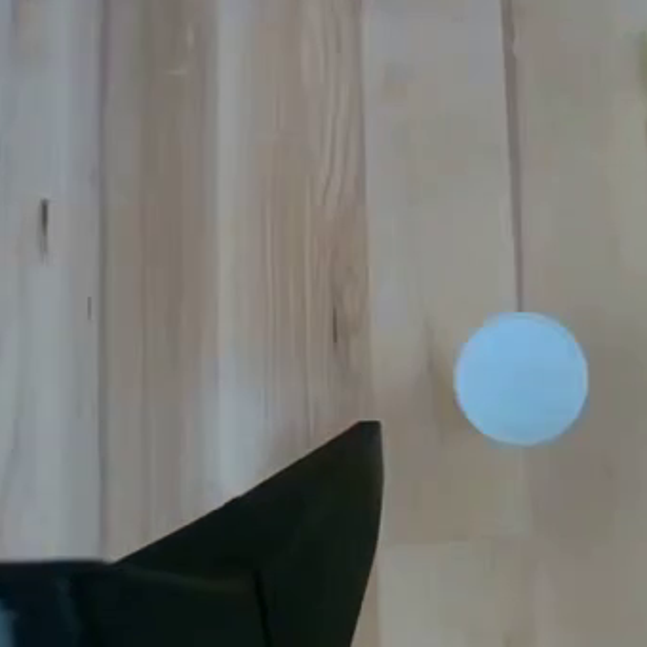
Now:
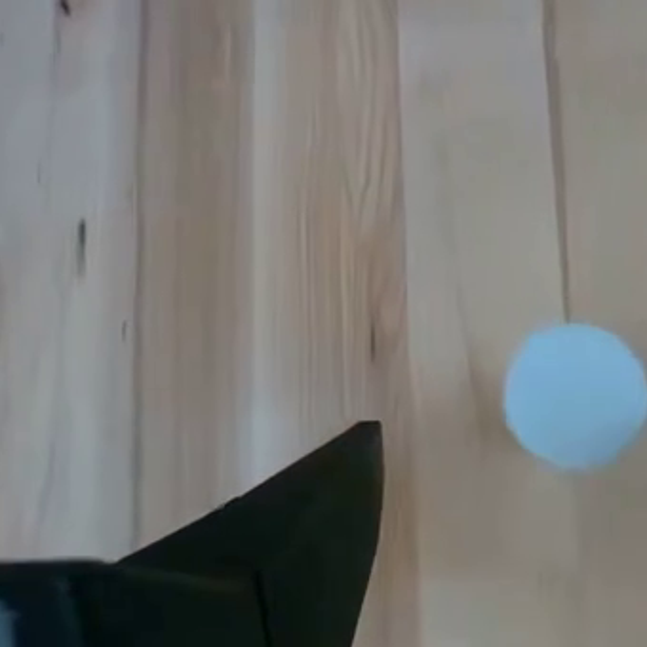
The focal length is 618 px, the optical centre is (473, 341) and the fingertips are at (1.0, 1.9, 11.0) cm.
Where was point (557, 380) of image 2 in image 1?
[506, 366]
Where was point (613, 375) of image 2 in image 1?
[559, 362]
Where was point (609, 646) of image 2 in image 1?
[558, 610]
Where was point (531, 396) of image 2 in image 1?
[483, 382]
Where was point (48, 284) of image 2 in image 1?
[10, 264]
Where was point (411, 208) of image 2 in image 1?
[373, 199]
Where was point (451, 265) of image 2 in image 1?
[411, 254]
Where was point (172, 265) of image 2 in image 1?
[136, 248]
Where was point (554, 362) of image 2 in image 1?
[505, 350]
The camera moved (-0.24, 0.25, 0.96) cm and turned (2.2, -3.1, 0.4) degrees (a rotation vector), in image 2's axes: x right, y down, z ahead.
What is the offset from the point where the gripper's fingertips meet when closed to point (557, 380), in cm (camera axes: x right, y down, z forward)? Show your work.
Same point in image 1: (506, 366)
Lens distortion: small
Corrected for the turn = (506, 366) rotated by (-2.2, 3.1, -0.4) degrees = (540, 390)
Shift in x = 540 − 557 = -17 px
Pixels from centre = 540 − 473 = 67 px
Depth = (focal length × move right − pixels from centre × move ahead) / shift = (618 × (-0.24) − 67 × 0.96) / (-17) = (-148.32 − 64.32) / (-17) = -212.64 / (-17) = 12.5 cm
Right of the camera = (x − centre x) × depth / focal length = (557 − 473) × 12.5 / 618 = 1.7 cm
Down from the camera = (y − centre y) × depth / focal length = (380 − 341) × 12.5 / 618 = 0.8 cm
From the fingertips = (right, down, depth) − fingertips = (1.7, 0.8, 12.5) − (1.0, 1.9, 11.0) = (0.7, -1.1, 1.5) cm
Between the fingers? no
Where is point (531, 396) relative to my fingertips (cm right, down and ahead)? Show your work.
Same point in image 1: (483, 382)
Lens distortion: small
Corrected for the turn = (483, 382) rotated by (-2.2, 3.1, -0.4) degrees = (517, 406)
Shift in x = 517 − 531 = -14 px
Pixels from centre = 517 − 473 = 44 px
Depth = (focal length × move right − pixels from centre × move ahead) / shift = (618 × (-0.24) − 44 × 0.96) / (-14) = (-148.32 − 42.24) / (-14) = -190.56 / (-14) = 13.6 cm
Right of the camera = (x − centre x) × depth / focal length = (531 − 473) × 13.6 / 618 = 1.3 cm
Down from the camera = (y − centre y) × depth / focal length = (396 − 341) × 13.6 / 618 = 1.2 cm
From the fingertips = (right, down, depth) − fingertips = (1.3, 1.2, 13.6) − (1.0, 1.9, 11.0) = (0.3, -0.7, 2.6) cm
Between the fingers? no
